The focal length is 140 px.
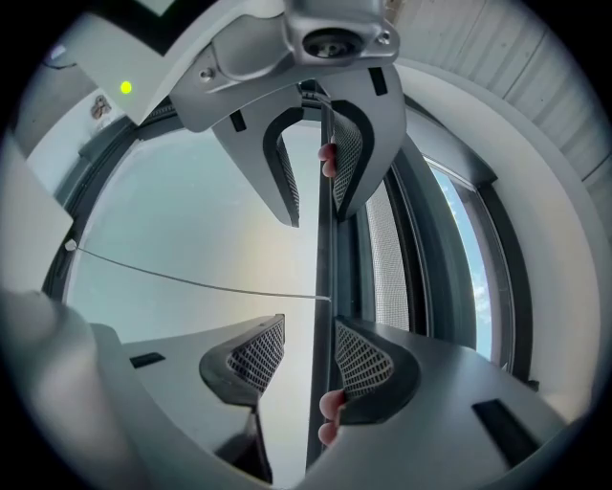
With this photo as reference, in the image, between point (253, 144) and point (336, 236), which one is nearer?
point (253, 144)

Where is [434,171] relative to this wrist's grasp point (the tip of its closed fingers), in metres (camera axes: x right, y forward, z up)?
(0.465, 0.284, 0.320)

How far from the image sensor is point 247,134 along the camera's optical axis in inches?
2.37

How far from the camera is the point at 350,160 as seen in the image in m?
0.089

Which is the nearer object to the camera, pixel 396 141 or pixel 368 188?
pixel 396 141

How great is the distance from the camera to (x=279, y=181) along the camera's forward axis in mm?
90

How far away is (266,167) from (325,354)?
0.450ft

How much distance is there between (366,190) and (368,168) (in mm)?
17

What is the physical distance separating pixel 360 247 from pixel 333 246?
0.88 inches

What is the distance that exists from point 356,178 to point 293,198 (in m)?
0.047

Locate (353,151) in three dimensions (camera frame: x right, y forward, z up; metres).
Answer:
(0.030, 0.084, 0.062)

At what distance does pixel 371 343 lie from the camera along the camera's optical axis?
5.9 centimetres

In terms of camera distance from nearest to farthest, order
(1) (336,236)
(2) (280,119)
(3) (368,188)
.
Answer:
(2) (280,119) < (3) (368,188) < (1) (336,236)

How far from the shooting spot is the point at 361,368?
6.1 centimetres

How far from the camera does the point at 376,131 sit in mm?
60

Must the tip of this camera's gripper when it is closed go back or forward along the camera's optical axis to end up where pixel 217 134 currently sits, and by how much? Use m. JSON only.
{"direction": "back", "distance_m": 0.048}

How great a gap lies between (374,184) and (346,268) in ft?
0.217

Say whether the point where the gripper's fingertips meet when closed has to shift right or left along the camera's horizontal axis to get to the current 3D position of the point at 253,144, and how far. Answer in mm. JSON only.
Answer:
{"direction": "left", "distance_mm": 22}

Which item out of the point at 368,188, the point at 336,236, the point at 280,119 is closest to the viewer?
the point at 280,119

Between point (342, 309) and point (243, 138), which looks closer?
point (243, 138)

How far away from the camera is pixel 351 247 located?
4.59 inches

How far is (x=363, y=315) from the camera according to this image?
0.101 metres

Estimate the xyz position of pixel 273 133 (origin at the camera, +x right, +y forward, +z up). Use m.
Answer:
(-0.018, 0.063, 0.058)

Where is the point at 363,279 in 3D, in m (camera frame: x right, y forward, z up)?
(0.044, 0.109, -0.028)

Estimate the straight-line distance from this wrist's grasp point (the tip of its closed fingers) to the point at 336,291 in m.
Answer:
0.033

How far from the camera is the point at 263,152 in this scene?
0.071 m

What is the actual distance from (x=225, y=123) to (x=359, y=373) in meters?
0.151
